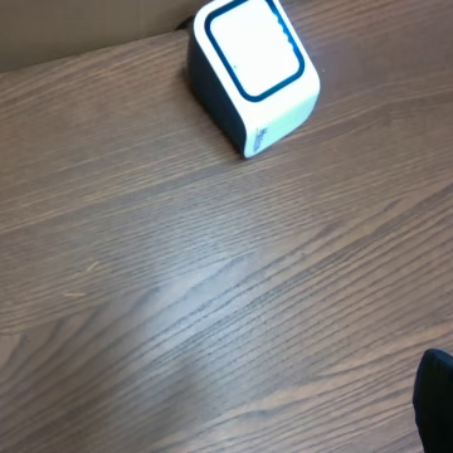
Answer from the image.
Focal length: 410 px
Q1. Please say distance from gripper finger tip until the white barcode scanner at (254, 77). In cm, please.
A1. Roughly 30.9 cm.

